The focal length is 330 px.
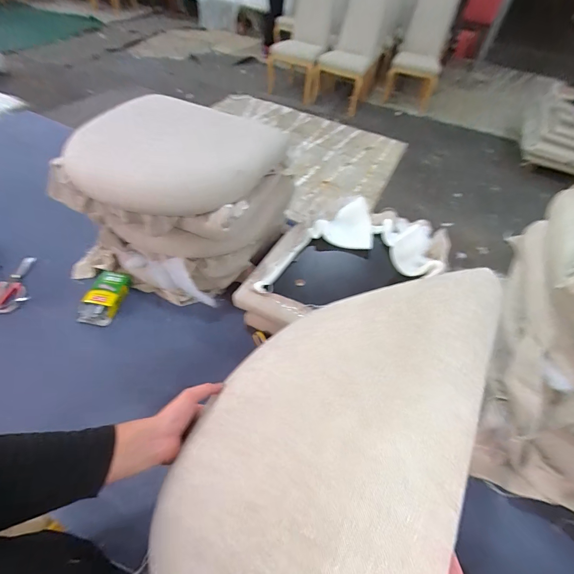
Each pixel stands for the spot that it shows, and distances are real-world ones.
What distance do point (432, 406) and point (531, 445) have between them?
490 mm

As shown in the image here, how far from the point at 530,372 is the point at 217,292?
71.3 cm

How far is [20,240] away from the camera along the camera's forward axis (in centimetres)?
135.8

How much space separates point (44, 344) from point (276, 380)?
658 mm

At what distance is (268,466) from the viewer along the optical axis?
34.4 cm

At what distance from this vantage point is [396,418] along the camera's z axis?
0.943ft

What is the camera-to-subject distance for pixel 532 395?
0.528m

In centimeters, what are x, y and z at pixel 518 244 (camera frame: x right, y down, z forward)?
(52.4, -9.7, 74.7)

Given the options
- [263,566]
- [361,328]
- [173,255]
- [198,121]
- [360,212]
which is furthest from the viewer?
[198,121]

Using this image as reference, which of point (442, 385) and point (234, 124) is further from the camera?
point (234, 124)

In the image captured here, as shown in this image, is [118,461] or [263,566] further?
[118,461]

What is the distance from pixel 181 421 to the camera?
513mm

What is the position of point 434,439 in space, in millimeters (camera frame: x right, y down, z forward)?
(116, 120, 262)

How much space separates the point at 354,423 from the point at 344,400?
33mm

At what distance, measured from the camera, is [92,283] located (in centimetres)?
91.2

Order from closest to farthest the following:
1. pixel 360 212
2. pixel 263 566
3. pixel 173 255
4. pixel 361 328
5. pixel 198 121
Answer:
pixel 263 566 → pixel 361 328 → pixel 173 255 → pixel 360 212 → pixel 198 121

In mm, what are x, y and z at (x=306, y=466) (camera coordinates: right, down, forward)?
(18, 166, 305)

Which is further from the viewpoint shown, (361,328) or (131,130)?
(131,130)

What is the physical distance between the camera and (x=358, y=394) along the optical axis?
0.336 m

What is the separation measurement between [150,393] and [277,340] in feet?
1.265

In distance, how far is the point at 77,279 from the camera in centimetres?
93.6

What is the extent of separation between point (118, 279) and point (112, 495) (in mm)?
531

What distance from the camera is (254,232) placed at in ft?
2.912
